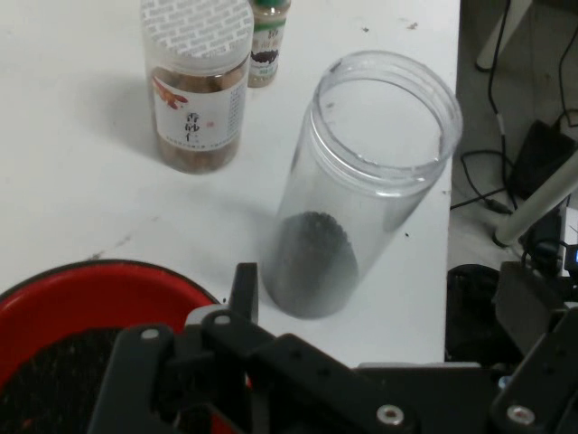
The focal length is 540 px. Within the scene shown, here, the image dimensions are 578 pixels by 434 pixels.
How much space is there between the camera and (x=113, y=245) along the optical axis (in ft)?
1.19

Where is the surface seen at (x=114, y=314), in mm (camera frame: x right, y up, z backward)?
(-99, -55, -310)

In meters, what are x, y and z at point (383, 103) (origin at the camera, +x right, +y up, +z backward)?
(0.040, 0.048, -0.233)

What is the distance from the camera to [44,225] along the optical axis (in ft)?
1.19

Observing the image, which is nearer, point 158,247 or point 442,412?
point 442,412

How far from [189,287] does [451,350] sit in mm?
567

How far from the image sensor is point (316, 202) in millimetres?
248

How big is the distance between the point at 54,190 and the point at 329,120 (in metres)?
0.23

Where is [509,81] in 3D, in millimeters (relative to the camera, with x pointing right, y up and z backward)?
(492, 301, -1234)

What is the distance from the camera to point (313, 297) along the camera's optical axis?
328 mm

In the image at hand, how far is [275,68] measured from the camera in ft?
1.45

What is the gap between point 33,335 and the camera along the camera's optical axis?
296 mm

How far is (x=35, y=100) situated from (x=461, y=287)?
2.126ft

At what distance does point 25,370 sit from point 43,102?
204mm

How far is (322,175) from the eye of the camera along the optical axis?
23.0 cm

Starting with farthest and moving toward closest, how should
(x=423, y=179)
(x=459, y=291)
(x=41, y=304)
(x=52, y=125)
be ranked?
1. (x=459, y=291)
2. (x=52, y=125)
3. (x=41, y=304)
4. (x=423, y=179)

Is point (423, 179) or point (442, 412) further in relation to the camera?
point (423, 179)

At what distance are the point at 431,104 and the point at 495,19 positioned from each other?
1.26m

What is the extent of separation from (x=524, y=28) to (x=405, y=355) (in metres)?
1.21

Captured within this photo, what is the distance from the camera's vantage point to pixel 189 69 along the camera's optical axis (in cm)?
30.4

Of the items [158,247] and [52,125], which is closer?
[158,247]

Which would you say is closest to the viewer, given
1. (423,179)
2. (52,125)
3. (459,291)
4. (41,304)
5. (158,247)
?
(423,179)

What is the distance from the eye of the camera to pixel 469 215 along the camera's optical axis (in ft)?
3.47
